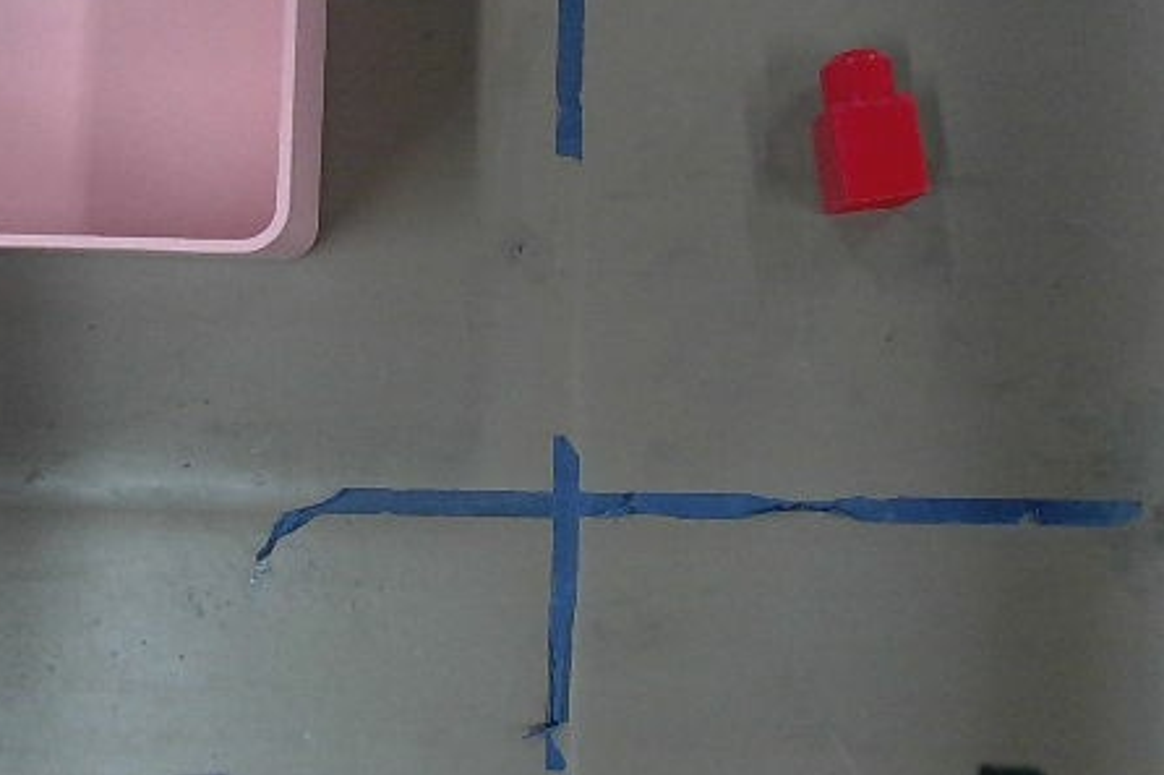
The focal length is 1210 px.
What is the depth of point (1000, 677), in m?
0.463
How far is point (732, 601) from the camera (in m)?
0.466
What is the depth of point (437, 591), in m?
0.468
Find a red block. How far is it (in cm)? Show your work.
Location: (870, 142)
Edge pixels: (815, 137), (916, 122)
Size in the image = √((916 − 815)² + (137 − 122)²) = 102 px
Physical size ≈ 3.5 cm
Depth = focal length × physical size / size in the image = 1210 × 3.5 / 102 = 41.5 cm
